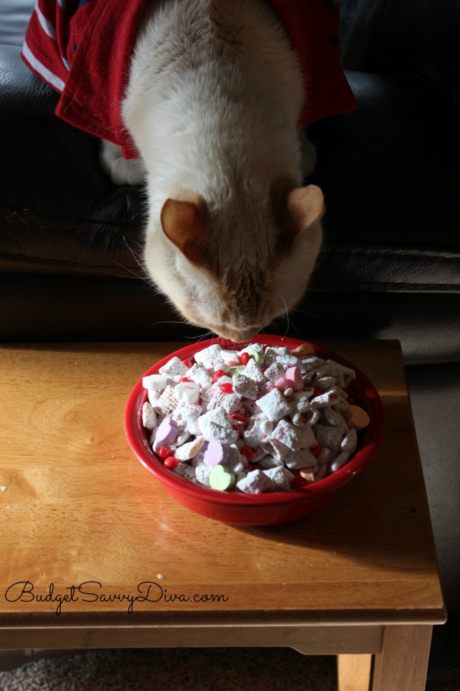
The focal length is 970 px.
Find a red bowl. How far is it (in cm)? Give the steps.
Position in the image: (267, 501)
Edge pixels: (139, 457), (379, 445)
Apparent size = sqrt((379 - 139)^2 + (457 - 445)^2) = 240 px
Physical size ≈ 22.5 cm
Distance from the camera = focal length * physical size / apparent size = 970 * 22.5 / 240 = 90.9 cm
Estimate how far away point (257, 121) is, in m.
0.97
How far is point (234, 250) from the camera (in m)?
0.91
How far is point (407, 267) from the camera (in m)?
1.19
